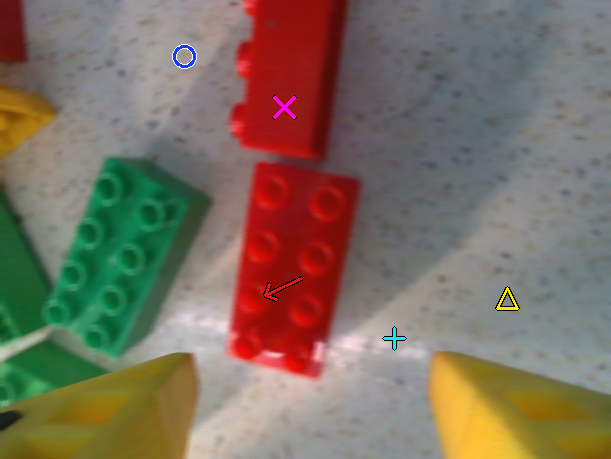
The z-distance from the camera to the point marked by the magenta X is 9.4 centimeters.
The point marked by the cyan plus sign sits 13.0 centimeters from the camera.
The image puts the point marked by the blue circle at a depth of 12.8 centimeters.
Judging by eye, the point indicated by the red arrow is 11.0 centimeters from the camera.
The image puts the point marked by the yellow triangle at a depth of 12.2 centimeters.
